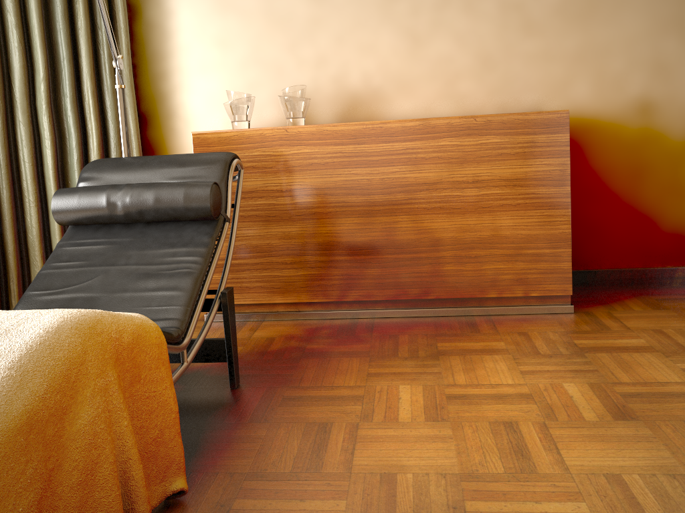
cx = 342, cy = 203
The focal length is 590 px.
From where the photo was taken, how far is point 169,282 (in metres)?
1.79

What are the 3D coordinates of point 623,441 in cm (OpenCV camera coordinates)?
(72, 61, 152)

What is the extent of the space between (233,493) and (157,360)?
361mm

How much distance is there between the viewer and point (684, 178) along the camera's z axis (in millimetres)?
2929

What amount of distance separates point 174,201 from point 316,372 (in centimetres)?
78

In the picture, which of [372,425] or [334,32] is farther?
[334,32]

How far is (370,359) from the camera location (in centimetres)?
220

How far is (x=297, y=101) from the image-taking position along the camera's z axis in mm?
2733

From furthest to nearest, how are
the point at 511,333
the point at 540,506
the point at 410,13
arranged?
the point at 410,13 → the point at 511,333 → the point at 540,506

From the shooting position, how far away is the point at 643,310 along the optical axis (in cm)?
260

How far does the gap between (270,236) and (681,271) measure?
2.06 m

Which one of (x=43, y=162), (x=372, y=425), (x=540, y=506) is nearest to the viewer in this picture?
(x=540, y=506)

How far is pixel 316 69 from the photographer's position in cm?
305

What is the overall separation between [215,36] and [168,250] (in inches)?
61.4

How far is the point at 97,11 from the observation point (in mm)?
2831

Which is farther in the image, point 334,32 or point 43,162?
point 334,32

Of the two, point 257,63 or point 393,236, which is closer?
point 393,236

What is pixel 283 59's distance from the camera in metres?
3.06

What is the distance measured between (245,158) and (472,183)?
1.03m

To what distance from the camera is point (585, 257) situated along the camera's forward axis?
302 cm

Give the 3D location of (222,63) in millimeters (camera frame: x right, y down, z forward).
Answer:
(-630, -737, 3098)

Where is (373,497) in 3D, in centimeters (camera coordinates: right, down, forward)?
(7, 67, 134)

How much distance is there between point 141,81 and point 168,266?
1.64m
